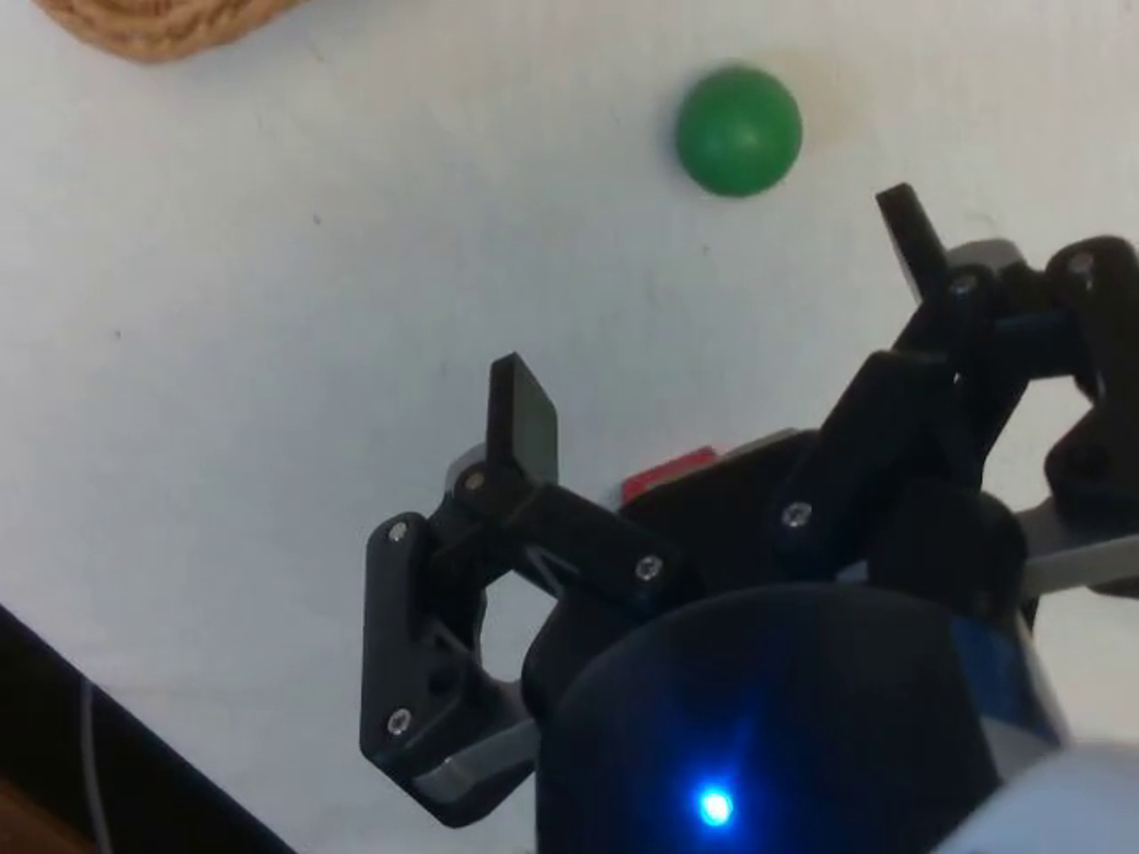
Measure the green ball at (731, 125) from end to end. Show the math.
Real size ≈ 4.4 cm
Edge pixels: (691, 85), (783, 177)
Size in pixels = √((783 − 691)² + (177 − 85)²) = 130 px
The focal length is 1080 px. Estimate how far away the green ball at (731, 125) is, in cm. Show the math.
Distance = focal length × real size / size in pixels = 1080 × 4.4 / 130 = 36.6 cm
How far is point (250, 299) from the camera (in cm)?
45.7
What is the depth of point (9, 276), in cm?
45.2
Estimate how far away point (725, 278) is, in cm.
44.5
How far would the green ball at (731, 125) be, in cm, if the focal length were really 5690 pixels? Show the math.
Distance = focal length × real size / size in pixels = 5690 × 4.4 / 130 = 192.6 cm
